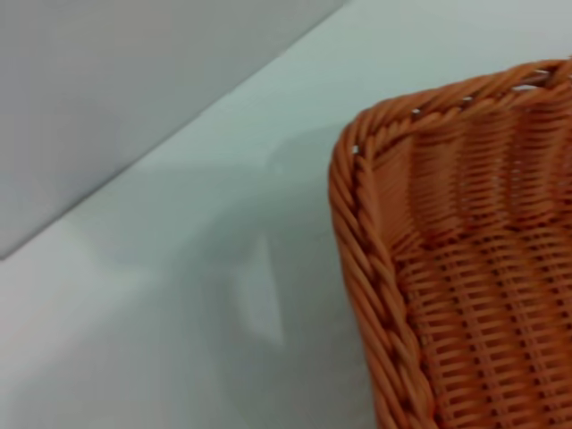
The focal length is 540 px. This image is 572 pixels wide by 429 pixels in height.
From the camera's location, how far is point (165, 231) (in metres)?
0.300

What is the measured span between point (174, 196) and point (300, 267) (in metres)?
0.081

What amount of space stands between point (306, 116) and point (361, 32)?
0.218 feet

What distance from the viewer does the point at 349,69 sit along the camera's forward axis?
1.090 ft

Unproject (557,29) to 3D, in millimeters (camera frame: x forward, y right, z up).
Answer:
(338, 171, 116)

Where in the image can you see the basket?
(465, 296)

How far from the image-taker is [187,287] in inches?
11.40

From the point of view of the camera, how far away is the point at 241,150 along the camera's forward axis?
1.033 ft

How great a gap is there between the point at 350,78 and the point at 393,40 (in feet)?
0.124

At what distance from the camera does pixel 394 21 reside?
34.2cm

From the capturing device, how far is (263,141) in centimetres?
31.7

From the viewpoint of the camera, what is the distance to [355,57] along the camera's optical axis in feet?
1.096

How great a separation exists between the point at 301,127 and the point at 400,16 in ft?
0.322

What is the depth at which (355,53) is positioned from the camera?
335 millimetres

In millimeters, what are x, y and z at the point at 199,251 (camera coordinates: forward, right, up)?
(296, -44, -19)
